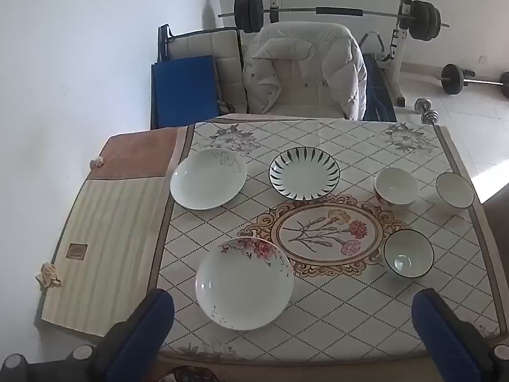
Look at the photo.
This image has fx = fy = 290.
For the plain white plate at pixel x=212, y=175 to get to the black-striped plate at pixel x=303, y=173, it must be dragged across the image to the right.
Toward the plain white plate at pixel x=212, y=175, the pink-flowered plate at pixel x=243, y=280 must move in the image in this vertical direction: up.
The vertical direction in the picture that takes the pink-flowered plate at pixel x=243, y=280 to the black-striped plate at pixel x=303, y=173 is up.
